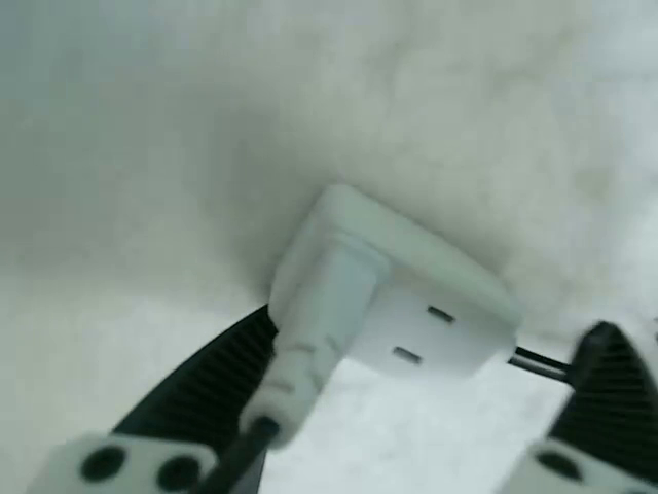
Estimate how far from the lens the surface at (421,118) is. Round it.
approximately 4 in
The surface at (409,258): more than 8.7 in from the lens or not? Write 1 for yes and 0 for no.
0
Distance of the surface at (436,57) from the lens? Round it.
approximately 4 in
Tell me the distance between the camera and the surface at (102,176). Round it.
approximately 4 in
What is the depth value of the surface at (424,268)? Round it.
approximately 4 in
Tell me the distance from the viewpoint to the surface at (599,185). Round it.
approximately 4 in
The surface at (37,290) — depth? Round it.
approximately 4 in
